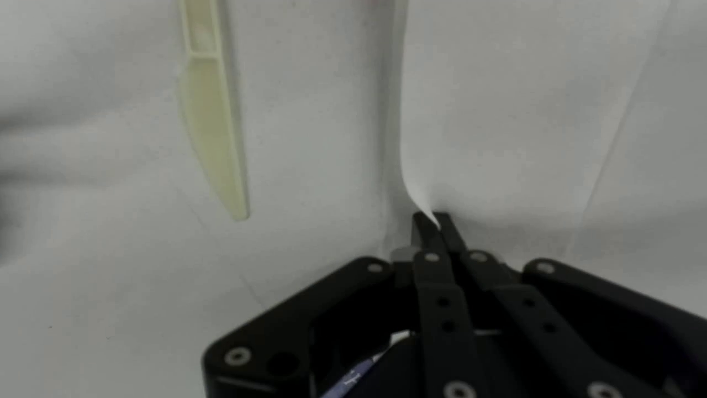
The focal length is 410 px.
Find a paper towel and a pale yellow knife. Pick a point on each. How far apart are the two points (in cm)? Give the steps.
Paper towel: pixel (508, 111), depth: about 14.5 cm
Pale yellow knife: pixel (215, 127), depth: about 15.1 cm
Gap in the image plane: about 10.7 cm
Depth gap = 15.1 - 14.5 = 0.6 cm
Straight-line distance = sqrt(gap in the image plane^2 + depth gap^2) = sqrt(10.7^2 + 0.6^2) = 10.7 cm
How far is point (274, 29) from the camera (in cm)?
13.2
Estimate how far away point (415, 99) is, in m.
0.146
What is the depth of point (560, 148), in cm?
15.1
